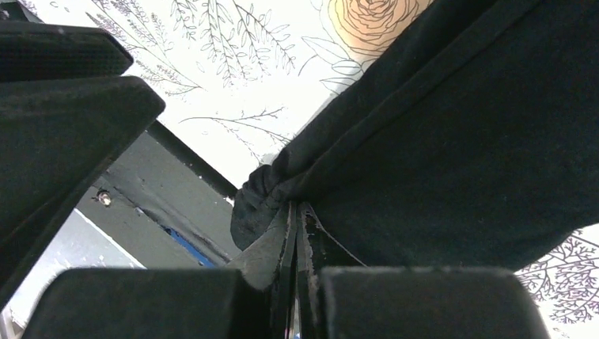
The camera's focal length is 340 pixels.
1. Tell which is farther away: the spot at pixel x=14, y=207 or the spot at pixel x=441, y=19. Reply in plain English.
Between the spot at pixel x=14, y=207 and the spot at pixel x=441, y=19, the more distant from the lens is the spot at pixel x=441, y=19.
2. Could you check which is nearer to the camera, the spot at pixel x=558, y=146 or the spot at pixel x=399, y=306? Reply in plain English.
Between the spot at pixel x=558, y=146 and the spot at pixel x=399, y=306, the one more in the foreground is the spot at pixel x=399, y=306.
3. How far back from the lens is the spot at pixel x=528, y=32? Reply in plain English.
By my estimate, the spot at pixel x=528, y=32 is 3.7 inches from the camera.
